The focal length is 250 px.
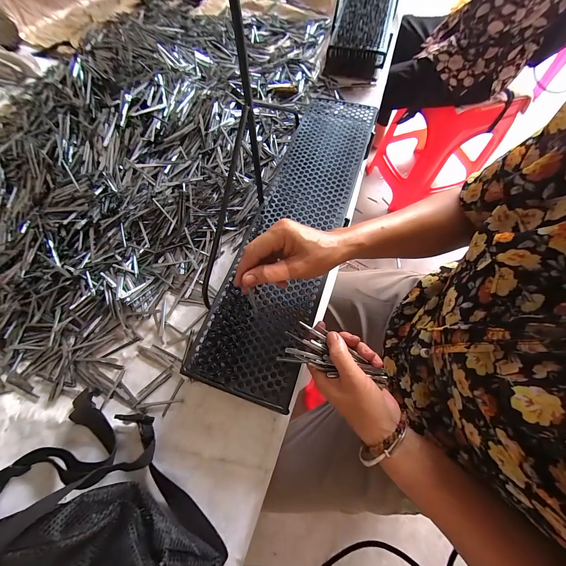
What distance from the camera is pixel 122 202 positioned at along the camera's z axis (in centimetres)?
46.0

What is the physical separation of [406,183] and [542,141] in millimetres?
1028

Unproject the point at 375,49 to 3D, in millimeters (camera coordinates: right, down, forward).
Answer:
(239, -602, 652)

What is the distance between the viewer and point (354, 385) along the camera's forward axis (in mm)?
258

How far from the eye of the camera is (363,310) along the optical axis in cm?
45.8

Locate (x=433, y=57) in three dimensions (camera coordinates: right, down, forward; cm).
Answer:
(48.1, -71.9, 80.6)

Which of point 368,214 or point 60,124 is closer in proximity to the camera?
point 60,124

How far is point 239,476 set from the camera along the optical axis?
0.325 meters

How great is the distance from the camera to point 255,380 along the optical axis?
31.3 cm

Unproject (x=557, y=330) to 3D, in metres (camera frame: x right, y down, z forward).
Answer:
(0.205, 0.035, 0.188)

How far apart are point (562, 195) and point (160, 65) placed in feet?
2.244

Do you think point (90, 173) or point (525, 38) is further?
point (525, 38)

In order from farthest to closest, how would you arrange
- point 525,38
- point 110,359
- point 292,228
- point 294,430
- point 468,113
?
1. point 468,113
2. point 525,38
3. point 294,430
4. point 110,359
5. point 292,228

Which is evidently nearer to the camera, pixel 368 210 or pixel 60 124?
pixel 60 124

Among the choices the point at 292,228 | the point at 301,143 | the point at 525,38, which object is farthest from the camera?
the point at 525,38

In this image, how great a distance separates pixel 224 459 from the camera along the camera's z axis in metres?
0.331

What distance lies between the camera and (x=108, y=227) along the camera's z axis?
44.3cm

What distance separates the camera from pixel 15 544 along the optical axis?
9.07 inches

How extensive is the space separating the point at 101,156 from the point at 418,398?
0.641 metres

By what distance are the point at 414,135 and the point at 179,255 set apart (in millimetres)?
1451

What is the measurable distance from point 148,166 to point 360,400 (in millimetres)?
517

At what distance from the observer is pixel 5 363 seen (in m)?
0.395

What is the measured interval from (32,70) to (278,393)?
1.045 metres
